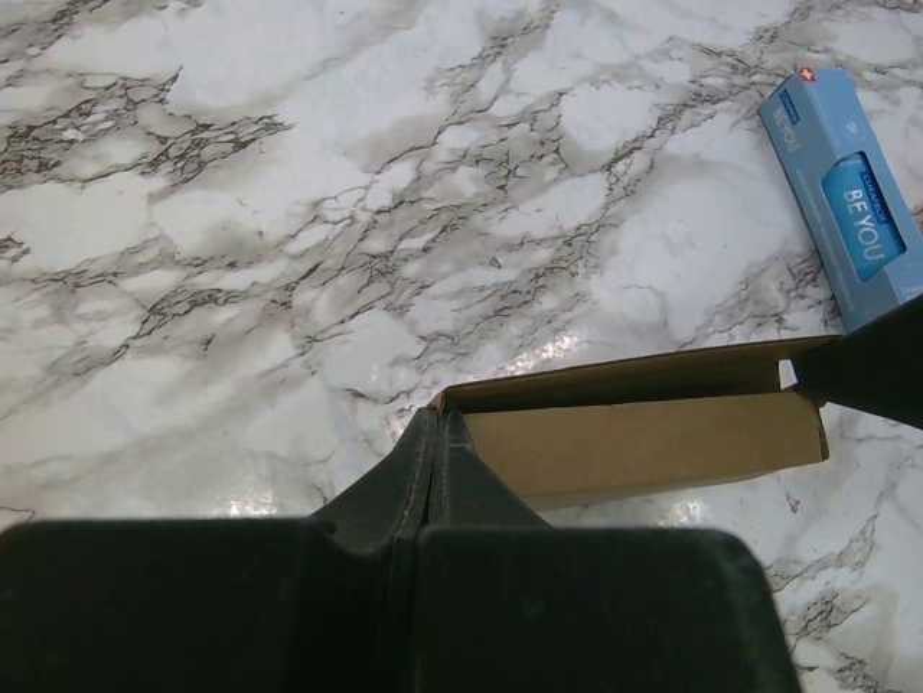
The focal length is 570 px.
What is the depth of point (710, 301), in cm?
29.4
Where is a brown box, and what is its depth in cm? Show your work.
Position in the image: (584, 433)
Endpoints: (631, 360), (650, 491)
Size in the image = √((650 − 631)² + (491 − 360)²) = 132 px
True size ≈ 4.0 cm
Depth = focal length × true size / size in the image = 570 × 4.0 / 132 = 17.3 cm
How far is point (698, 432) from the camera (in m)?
0.170
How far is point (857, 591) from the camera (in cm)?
26.1
